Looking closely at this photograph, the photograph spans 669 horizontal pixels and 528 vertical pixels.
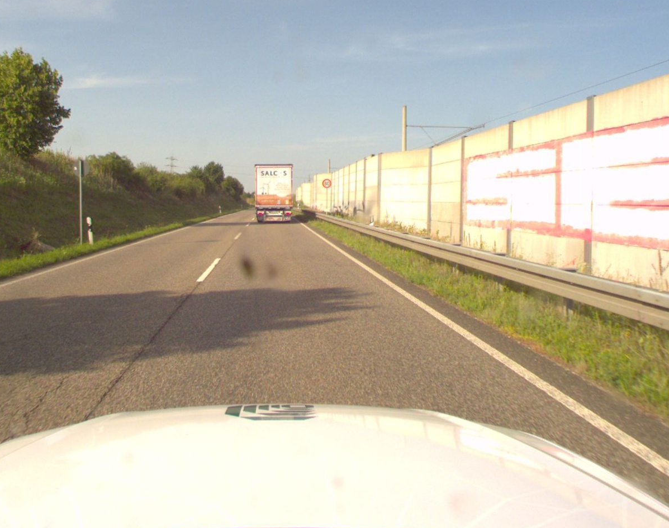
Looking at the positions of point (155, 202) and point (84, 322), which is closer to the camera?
point (84, 322)

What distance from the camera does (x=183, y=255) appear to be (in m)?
15.1

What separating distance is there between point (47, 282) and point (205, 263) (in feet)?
13.6

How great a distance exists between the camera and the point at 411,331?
6.62 meters

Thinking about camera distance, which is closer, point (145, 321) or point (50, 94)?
point (145, 321)

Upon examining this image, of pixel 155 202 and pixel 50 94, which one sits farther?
pixel 155 202

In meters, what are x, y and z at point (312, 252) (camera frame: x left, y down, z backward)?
(0.78, -0.38, -16.46)

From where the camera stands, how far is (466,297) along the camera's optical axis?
8.38m

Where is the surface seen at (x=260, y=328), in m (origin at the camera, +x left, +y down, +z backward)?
(0.94, 0.75, -6.59)

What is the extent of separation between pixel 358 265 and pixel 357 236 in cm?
839

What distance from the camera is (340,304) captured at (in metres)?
8.14

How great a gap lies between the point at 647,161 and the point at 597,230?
260cm

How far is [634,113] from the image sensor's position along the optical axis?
1436cm

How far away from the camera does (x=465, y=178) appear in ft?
84.7

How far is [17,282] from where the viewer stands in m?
9.86

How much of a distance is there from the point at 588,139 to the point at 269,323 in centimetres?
1300

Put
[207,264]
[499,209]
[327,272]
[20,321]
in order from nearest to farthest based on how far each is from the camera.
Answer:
[20,321]
[327,272]
[207,264]
[499,209]

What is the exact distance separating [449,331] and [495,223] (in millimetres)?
17000

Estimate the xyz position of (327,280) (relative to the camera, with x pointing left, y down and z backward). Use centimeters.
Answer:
(22, 29, -1064)

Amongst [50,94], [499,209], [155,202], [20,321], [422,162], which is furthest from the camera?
[155,202]

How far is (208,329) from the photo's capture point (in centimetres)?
655

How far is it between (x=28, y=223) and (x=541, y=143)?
18.4 meters

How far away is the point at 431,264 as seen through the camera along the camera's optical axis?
1185cm
